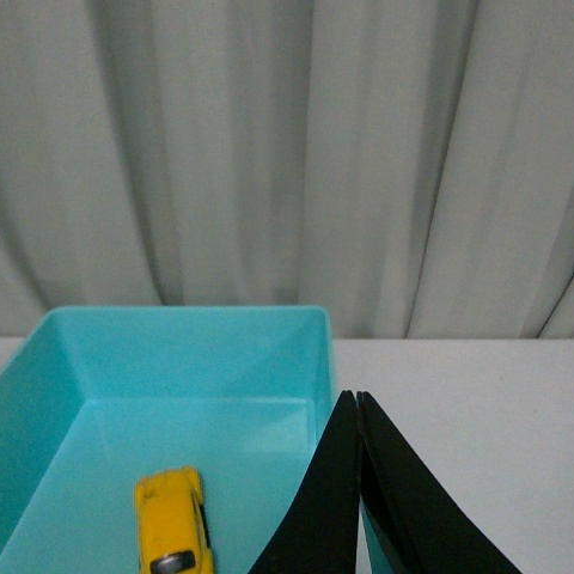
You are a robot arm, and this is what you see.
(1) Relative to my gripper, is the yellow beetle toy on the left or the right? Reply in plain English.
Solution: Left, as far as I can tell.
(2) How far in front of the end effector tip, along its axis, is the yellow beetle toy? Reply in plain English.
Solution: 104 millimetres in the pointing direction.
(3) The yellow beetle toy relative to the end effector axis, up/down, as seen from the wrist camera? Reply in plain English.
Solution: Offset is 212 millimetres down.
